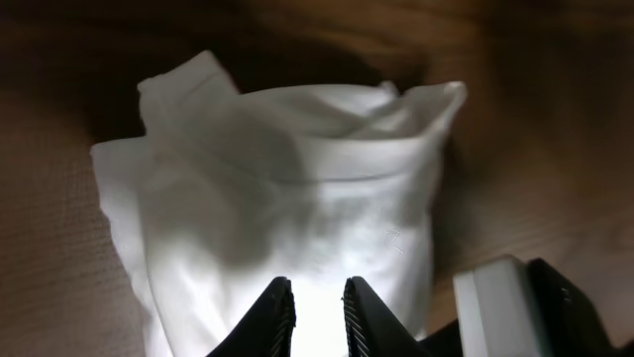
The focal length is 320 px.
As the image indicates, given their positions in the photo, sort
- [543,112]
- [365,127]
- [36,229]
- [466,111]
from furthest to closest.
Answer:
[543,112] > [466,111] > [365,127] > [36,229]

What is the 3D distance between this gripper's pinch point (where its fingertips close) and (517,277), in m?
0.064

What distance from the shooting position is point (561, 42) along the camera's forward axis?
233 millimetres

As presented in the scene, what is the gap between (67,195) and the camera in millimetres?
128

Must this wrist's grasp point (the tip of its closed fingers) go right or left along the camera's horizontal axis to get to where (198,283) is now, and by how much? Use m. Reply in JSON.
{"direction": "left", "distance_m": 0.055}

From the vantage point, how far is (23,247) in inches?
4.94

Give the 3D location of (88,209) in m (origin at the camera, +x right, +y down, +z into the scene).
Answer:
(-0.095, 0.013, 0.132)

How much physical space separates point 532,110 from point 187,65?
0.237 m

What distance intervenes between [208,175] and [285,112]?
4.6 cm

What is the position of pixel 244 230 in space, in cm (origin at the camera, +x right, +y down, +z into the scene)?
(-3.6, 2.5, 15.7)

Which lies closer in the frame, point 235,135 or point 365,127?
point 235,135

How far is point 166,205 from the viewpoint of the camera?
0.139 m

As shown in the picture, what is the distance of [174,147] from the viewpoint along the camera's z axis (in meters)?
0.137

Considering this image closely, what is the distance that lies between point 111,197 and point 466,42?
208mm

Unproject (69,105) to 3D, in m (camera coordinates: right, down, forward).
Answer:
(-0.095, -0.028, 0.121)

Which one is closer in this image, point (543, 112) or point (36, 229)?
point (36, 229)

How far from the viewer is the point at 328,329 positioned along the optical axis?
191 millimetres

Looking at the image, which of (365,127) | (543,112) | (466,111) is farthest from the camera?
(543,112)

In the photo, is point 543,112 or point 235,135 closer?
point 235,135

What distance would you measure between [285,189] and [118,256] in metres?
0.080

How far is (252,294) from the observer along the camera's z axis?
0.162 m

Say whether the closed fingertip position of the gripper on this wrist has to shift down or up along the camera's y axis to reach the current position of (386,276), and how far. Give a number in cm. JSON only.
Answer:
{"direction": "down", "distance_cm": 2.7}

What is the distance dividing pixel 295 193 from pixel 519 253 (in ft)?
0.728

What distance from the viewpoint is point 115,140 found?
0.130m

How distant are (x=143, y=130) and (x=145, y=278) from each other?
66 millimetres

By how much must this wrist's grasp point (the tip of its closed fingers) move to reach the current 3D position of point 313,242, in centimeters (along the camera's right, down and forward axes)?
(-0.2, 0.0, 7.8)

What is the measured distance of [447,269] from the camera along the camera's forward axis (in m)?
0.238
